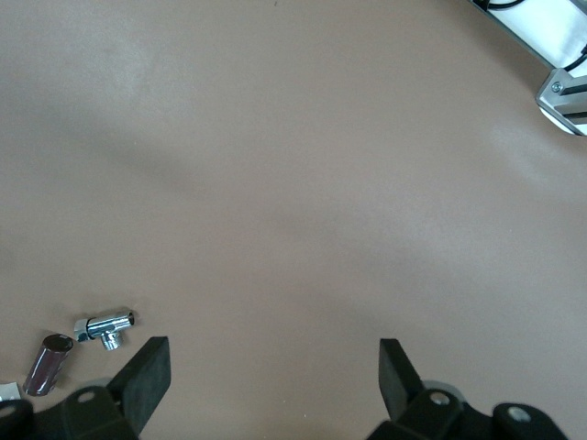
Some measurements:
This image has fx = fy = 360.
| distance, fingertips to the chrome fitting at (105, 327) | 30 cm |
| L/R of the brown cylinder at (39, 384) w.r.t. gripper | Left |
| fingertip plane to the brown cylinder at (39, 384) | 21 cm |
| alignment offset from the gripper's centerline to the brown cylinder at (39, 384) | 27 cm to the left, 13 cm down |
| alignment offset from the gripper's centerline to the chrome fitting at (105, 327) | 20 cm to the left, 7 cm down |
